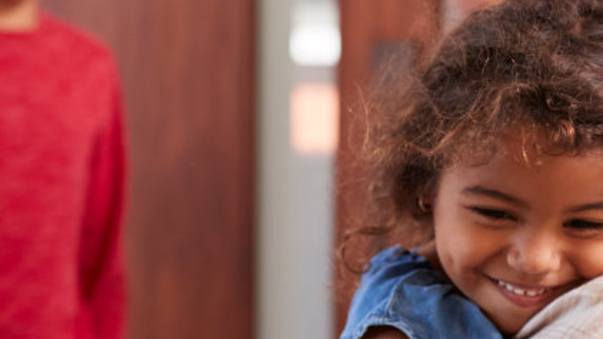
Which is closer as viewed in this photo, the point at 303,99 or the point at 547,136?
the point at 547,136

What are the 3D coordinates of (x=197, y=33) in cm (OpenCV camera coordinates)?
(-23, -30, 263)

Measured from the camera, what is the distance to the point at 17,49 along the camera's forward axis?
177cm

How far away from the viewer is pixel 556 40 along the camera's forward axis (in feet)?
2.84

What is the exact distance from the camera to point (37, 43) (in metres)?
1.81

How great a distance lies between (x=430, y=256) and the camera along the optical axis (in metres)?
1.00

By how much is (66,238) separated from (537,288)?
3.34 ft

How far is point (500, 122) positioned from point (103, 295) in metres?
1.13

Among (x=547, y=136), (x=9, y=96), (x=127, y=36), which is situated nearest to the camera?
(x=547, y=136)

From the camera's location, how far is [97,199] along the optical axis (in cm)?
187

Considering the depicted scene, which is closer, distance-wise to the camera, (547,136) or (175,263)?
(547,136)

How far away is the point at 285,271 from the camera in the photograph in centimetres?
269

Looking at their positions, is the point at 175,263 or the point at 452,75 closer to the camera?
the point at 452,75

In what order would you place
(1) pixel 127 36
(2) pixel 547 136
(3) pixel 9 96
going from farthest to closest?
(1) pixel 127 36
(3) pixel 9 96
(2) pixel 547 136

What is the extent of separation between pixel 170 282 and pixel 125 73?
0.46 metres

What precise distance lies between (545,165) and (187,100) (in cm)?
182

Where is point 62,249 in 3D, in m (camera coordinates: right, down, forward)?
(-0.35, 0.12, 1.76)

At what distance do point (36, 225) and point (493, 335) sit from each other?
39.2 inches

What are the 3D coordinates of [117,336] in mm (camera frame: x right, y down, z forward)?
(-285, 260, 1860)

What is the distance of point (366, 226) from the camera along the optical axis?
1.12 meters

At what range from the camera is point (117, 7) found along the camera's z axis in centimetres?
257

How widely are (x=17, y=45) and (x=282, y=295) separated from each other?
3.58ft

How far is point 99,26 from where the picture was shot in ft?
8.36
